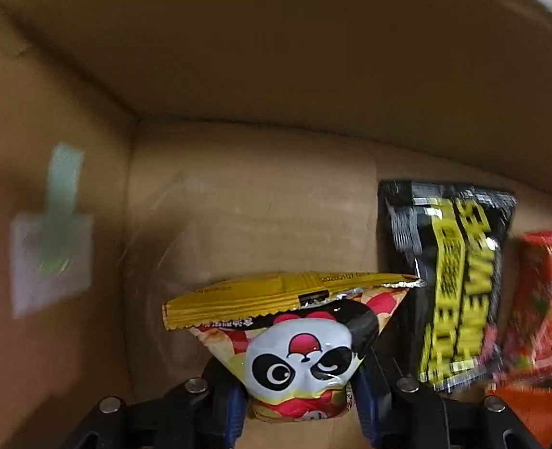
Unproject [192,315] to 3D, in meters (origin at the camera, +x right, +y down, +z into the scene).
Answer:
(-0.025, 0.026, 0.082)

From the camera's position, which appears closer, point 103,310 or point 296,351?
point 296,351

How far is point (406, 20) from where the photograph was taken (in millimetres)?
52

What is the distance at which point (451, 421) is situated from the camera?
5.9cm

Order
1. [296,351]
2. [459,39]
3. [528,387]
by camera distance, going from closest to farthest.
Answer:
1. [459,39]
2. [296,351]
3. [528,387]

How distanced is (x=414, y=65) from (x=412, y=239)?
0.082 meters

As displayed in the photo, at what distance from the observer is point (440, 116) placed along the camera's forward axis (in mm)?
94

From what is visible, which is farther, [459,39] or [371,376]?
[371,376]

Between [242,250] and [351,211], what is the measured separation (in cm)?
5.3

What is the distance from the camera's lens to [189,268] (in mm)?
133

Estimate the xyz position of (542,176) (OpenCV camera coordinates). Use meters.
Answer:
(0.147, -0.032, 0.114)

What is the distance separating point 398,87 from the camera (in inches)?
3.27

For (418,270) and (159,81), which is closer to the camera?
(159,81)

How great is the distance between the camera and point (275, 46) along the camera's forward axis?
0.071 meters

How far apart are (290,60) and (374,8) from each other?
33 millimetres

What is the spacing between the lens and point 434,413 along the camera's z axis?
0.191 feet

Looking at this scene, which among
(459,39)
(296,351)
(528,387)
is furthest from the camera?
(528,387)

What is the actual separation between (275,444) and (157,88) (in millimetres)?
189

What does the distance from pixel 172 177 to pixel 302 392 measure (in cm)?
10.5

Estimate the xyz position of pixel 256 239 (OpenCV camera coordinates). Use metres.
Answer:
(-0.009, 0.007, 0.133)

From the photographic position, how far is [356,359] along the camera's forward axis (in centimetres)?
7.9

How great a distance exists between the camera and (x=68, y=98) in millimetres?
73

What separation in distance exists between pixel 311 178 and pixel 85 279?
0.350 ft
